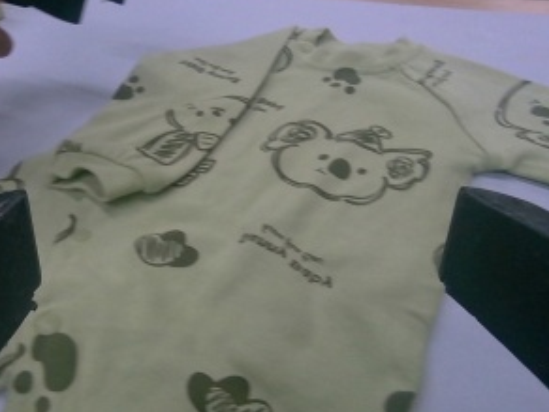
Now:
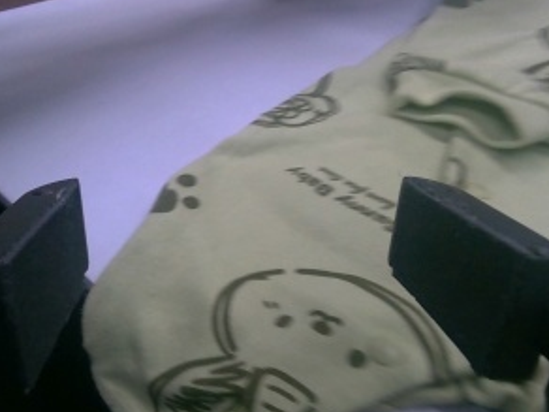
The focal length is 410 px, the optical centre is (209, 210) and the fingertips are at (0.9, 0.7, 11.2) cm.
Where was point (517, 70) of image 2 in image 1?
[139, 142]
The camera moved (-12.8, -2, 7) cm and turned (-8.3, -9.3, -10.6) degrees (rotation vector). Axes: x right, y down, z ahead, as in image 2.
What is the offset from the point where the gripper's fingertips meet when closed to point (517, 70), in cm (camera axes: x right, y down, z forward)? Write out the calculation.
Match in image 1: (139, 142)
Lens distortion: small
Corrected for the turn = (139, 142) rotated by (8.3, 9.3, 10.6) degrees = (224, 74)
Disparity in x = 224 - 517 = -293 px
Pixels from centre = 224 - 209 = 15 px
Depth = (focal length * move right - pixels from centre * move ahead) / disparity = (410 * (-12.8) - 15 * 7) / (-293) = (-5248 - 105) / (-293) = -5353 / (-293) = 18.3 cm
Right of the camera ≈ 13.9 cm
Down from the camera ≈ -6.3 cm
From the fingertips = (right, down, depth) - fingertips = (13.9, -6.3, 18.3) - (0.9, 0.7, 11.2) = (13.0, -7.0, 7.1) cm
Between the fingers? no
